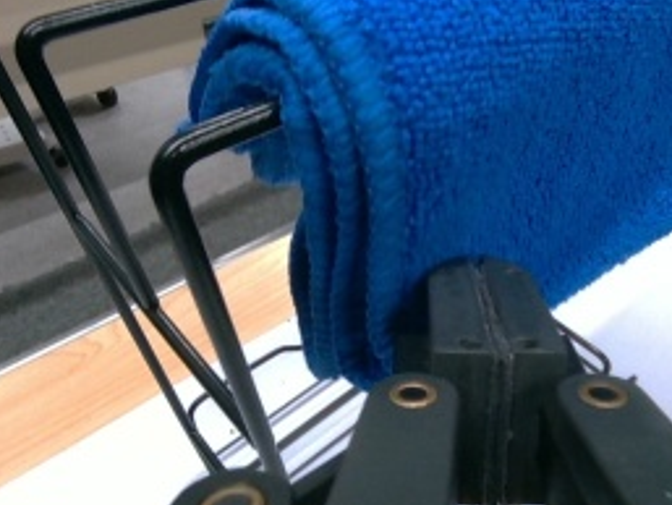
towel (x, y):
516,129
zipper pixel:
Not visible
